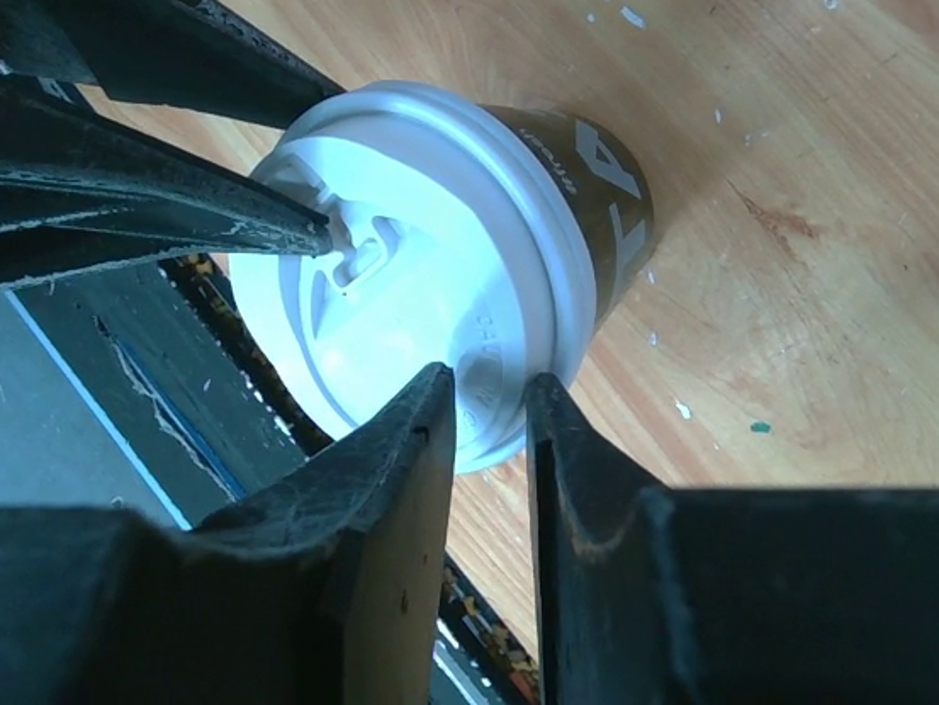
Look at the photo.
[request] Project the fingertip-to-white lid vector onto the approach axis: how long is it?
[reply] Approximately 1.2 centimetres.
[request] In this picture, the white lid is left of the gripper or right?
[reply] Left!
